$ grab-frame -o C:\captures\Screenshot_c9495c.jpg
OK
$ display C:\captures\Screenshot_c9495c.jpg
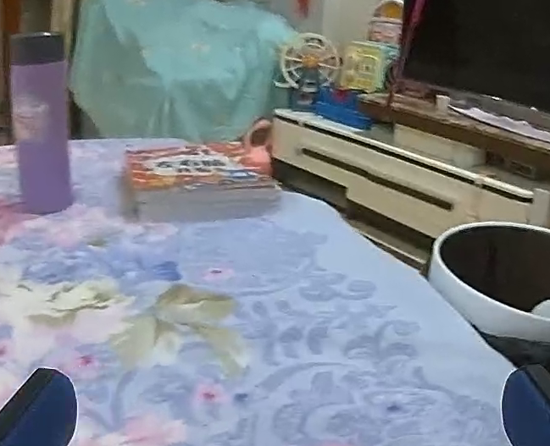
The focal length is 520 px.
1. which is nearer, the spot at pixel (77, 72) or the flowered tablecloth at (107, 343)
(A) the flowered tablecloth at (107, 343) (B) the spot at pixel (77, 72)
A
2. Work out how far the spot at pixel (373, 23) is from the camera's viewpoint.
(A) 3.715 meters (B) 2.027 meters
B
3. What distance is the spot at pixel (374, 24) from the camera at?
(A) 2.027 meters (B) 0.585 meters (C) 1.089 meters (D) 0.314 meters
A
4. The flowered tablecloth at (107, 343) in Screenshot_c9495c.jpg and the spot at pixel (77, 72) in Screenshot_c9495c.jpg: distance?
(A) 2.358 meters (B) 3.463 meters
A
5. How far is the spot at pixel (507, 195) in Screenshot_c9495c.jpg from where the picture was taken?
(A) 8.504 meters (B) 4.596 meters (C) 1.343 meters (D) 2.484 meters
C
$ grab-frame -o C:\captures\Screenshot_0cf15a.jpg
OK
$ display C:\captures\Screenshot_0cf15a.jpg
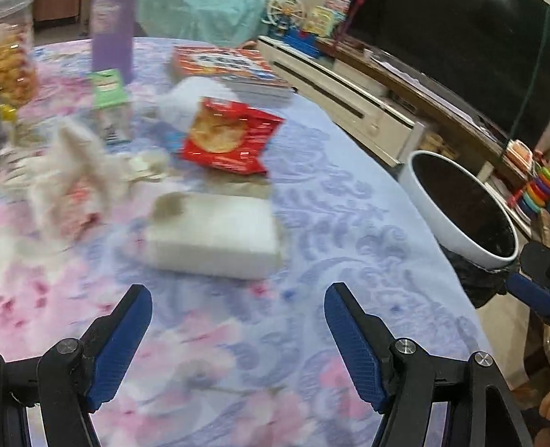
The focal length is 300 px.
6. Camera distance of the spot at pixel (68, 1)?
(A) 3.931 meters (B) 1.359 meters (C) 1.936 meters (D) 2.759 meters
C
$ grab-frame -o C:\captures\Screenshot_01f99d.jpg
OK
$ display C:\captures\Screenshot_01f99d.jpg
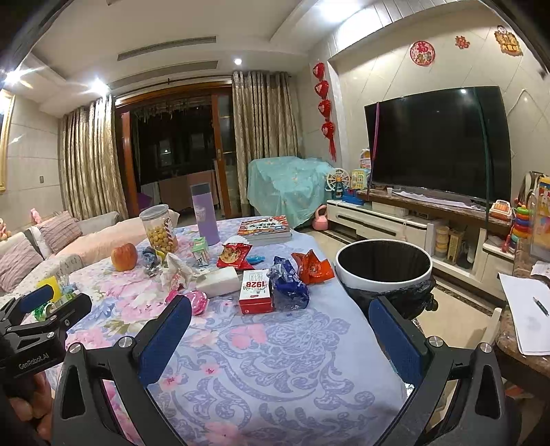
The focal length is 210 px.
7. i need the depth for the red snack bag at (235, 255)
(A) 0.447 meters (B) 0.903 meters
A
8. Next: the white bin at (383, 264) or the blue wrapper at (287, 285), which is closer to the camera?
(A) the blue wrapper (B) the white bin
A
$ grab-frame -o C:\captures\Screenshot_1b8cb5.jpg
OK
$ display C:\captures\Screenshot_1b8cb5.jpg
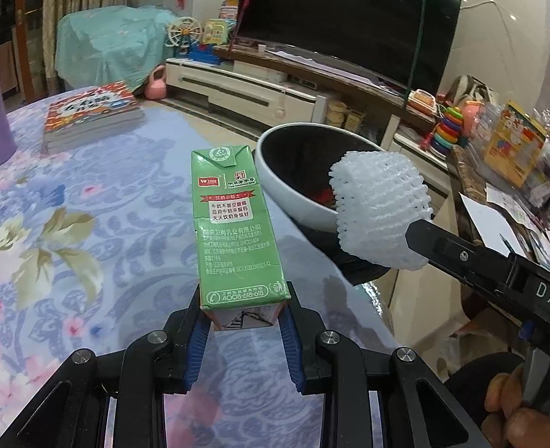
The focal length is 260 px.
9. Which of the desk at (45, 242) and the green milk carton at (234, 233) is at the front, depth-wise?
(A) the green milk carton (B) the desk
A
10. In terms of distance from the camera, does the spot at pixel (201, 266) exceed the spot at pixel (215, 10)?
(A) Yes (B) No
B
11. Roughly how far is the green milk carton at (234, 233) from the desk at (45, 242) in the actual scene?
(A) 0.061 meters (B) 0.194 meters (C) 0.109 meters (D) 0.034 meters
B
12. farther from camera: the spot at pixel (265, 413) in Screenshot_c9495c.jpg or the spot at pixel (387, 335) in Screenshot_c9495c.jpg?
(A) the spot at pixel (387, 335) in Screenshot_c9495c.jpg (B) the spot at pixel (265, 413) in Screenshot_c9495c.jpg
A
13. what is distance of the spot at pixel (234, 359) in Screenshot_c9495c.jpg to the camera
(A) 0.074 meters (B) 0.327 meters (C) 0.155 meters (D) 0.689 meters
B
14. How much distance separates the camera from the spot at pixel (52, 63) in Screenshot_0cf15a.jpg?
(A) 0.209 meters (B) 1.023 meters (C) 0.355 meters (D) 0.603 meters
C
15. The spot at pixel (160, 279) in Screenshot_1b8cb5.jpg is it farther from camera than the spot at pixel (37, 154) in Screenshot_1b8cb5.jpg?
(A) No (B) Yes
A
